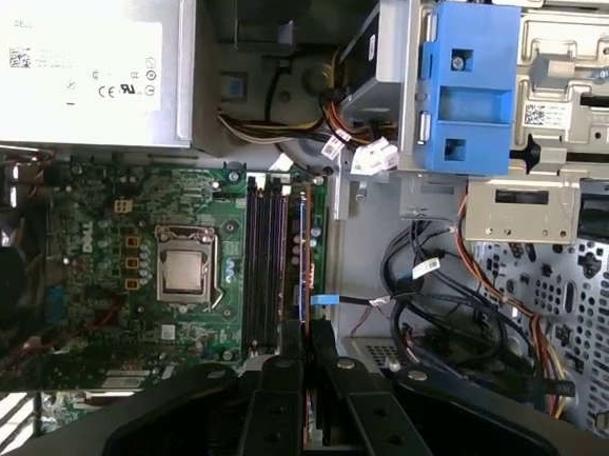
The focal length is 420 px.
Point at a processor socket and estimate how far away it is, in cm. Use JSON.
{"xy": [185, 248], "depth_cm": 35.3}
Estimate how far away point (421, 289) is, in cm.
36.9
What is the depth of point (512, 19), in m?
0.198
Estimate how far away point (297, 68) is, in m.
0.357
